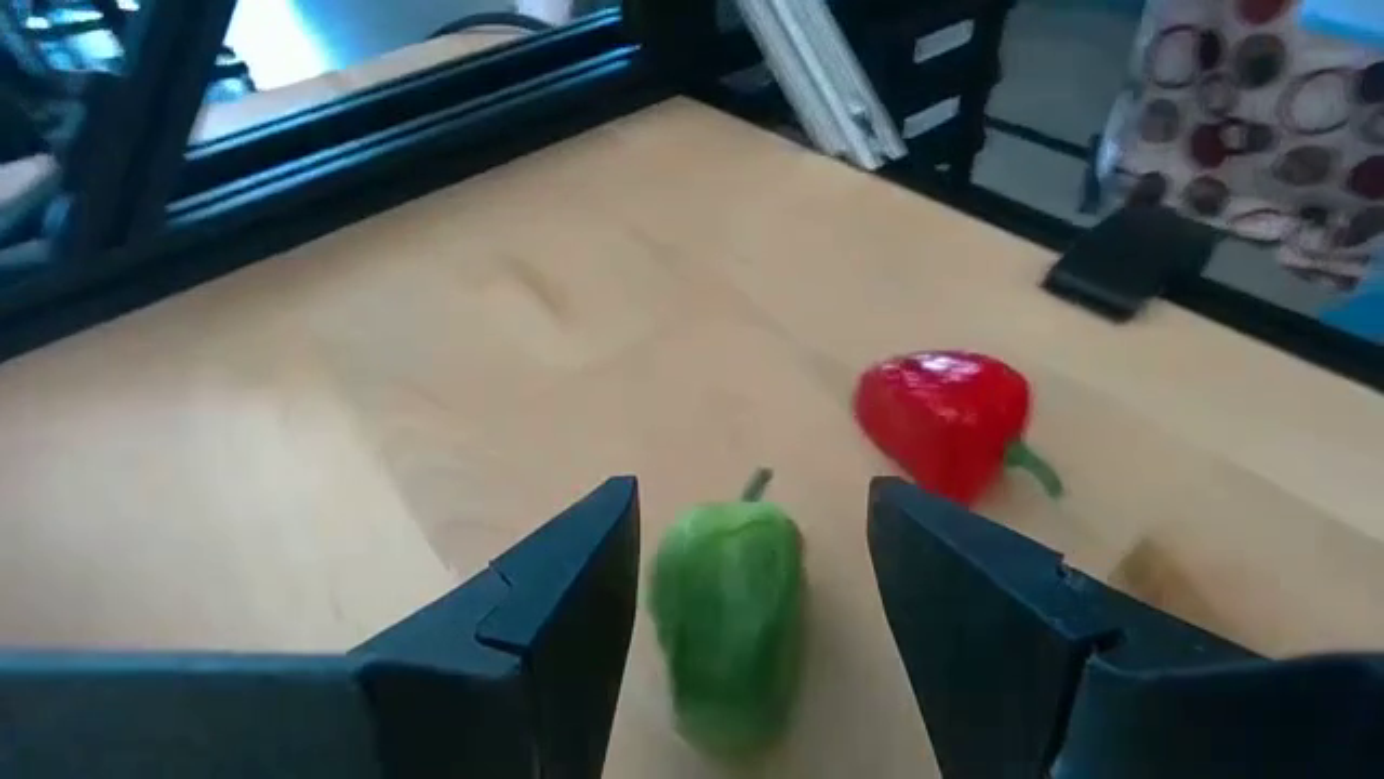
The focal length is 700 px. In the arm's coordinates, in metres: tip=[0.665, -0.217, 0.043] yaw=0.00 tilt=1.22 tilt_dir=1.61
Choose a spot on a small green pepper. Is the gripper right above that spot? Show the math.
Small green pepper: pixel (727, 600)
Going straight down, the gripper lands at: (762, 519)
Error right in the image ≈ -0.006 m
Error up in the image ≈ -0.015 m
Image right, in the arm's axes = (cos(yaw), sin(yaw)) = (cos(0.00), sin(0.00)) = (1.000, 0.000)
Image up, in the arm's axes = (-sin(yaw), cos(yaw)) = (0.000, 1.000)
Move = error right × image right + error up × image up = -0.006 × (1.000, 0.000) + (-0.015) × (0.000, 1.000) = (-0.006, -0.015) m
New position = tip + move = (0.665, -0.217) + (-0.006, -0.015) = (0.659, -0.232) m
Length of the move = √((-0.006)² + (-0.015)²) = 0.016 m
Lined up (within 0.02 m)? 0.016 < 0.02, so yes
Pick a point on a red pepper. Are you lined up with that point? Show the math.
Red pepper: pixel (948, 418)
Going straight down, the gripper lands at: (762, 519)
Error right in the image ≈ 0.036 m
Error up in the image ≈ 0.026 m
Image right, in the arm's axes = (cos(yaw), sin(yaw)) = (cos(0.00), sin(0.00)) = (1.000, 0.000)
Image up, in the arm's axes = (-sin(yaw), cos(yaw)) = (0.000, 1.000)
Move = error right × image right + error up × image up = 0.036 × (1.000, 0.000) + 0.026 × (0.000, 1.000) = (0.036, 0.026) m
New position = tip + move = (0.665, -0.217) + (0.036, 0.026) = (0.701, -0.191) m
Length of the move = √(0.036² + 0.026²) = 0.044 m
Lined up (within 0.02 m)? 0.044 ≥ 0.02, so no
